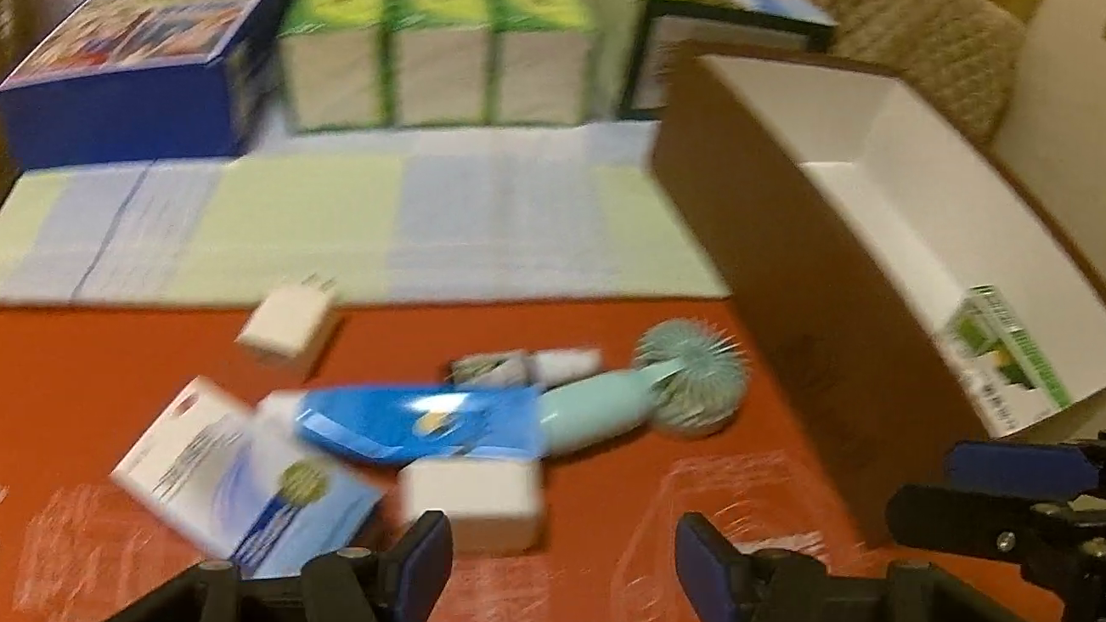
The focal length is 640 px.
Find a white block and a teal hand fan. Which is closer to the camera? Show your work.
White block: at (471, 499), depth ≈ 25.5 cm
Teal hand fan: at (649, 395), depth ≈ 33.0 cm
Compare the depths: 25.5 < 33.0
Closer to the camera: white block
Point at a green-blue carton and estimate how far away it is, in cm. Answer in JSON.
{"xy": [692, 0], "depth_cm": 44.1}
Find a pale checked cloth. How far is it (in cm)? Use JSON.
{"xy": [341, 230], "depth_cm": 39.9}
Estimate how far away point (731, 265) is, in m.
0.405
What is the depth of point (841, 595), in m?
0.088
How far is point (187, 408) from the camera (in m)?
0.263
